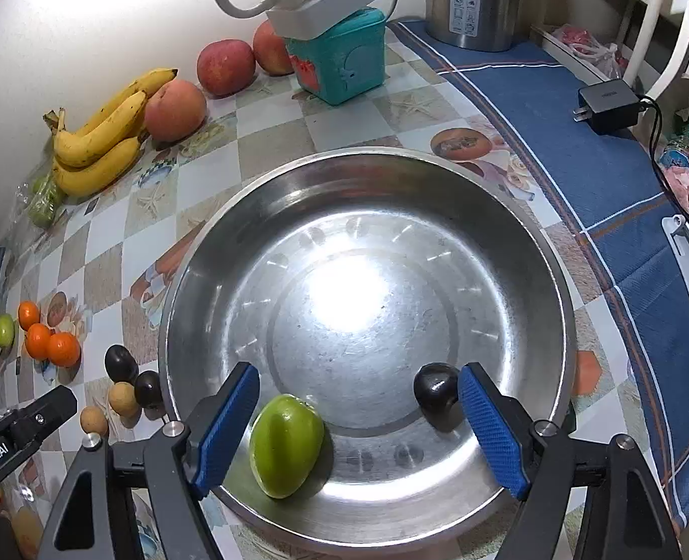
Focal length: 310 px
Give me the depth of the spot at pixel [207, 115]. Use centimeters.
29.7 cm.
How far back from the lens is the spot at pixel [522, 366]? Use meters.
It's about 0.146 m away.
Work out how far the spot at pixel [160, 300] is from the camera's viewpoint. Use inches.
Approximately 8.2 in.
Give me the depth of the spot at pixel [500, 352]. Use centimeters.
It's about 15.7 cm away.
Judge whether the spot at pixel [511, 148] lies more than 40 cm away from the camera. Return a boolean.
false
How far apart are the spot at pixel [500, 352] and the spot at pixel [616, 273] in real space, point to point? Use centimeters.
Approximately 11.9 cm.
